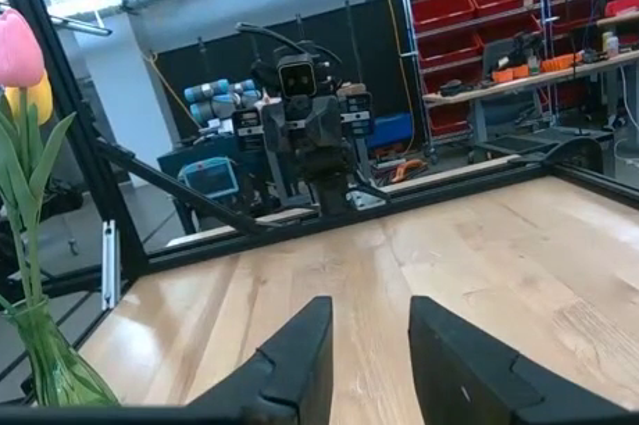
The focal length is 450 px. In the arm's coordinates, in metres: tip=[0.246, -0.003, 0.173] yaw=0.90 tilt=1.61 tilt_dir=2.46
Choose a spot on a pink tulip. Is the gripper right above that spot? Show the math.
Pink tulip: at (13, 46)
Where the gripper would land: below the image
Offset right in the image ≈ -0.202 m
Offset up in the image ≈ 0.234 m
Image right, in the arm's axes = (cos(yaw), sin(yaw)) = (cos(0.90), sin(0.90)) = (0.622, 0.783)
Image up, in the arm's axes = (-sin(yaw), cos(yaw)) = (-0.783, 0.622)
Move = offset right * image right + offset up * image up = -0.202 * (0.622, 0.783) + 0.234 * (-0.783, 0.622) = (-0.309, -0.013) m
Goal = tip + move = (0.246, -0.003) + (-0.309, -0.013) = (-0.063, -0.016) m
Length of the move = sqrt((-0.309)^2 + (-0.013)^2) = 0.309 m
Lined up (within 0.02 m)? 0.309 >= 0.02, so no
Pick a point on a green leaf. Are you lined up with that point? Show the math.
Green leaf: at (56, 140)
Where the gripper would land: below the image
Offset right in the image ≈ -0.214 m
Offset up in the image ≈ 0.253 m
Image right, in the arm's axes = (cos(yaw), sin(yaw)) = (cos(0.90), sin(0.90)) = (0.622, 0.783)
Image up, in the arm's axes = (-sin(yaw), cos(yaw)) = (-0.783, 0.622)
Move = offset right * image right + offset up * image up = -0.214 * (0.622, 0.783) + 0.253 * (-0.783, 0.622) = (-0.331, -0.010) m
Goal = tip + move = (0.246, -0.003) + (-0.331, -0.010) = (-0.085, -0.013) m
Length of the move = sqrt((-0.331)^2 + (-0.010)^2) = 0.331 m
Lined up (within 0.02 m)? 0.331 >= 0.02, so no
